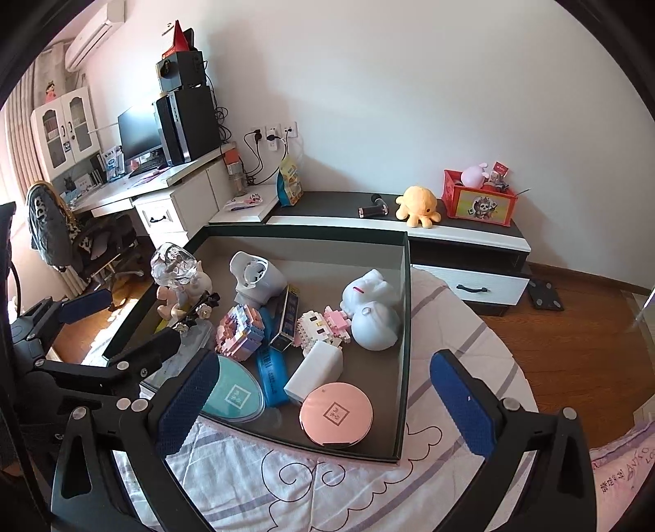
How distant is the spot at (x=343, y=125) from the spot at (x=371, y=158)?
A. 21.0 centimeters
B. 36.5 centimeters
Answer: A.
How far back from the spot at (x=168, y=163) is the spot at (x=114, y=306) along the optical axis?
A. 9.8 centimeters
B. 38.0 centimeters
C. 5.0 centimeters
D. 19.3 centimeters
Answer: B.
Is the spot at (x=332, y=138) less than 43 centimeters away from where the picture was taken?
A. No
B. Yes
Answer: A.
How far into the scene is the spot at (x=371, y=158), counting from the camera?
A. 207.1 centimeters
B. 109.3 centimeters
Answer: B.
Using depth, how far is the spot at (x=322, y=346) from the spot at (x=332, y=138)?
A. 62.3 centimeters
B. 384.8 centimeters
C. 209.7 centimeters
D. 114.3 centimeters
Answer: D.
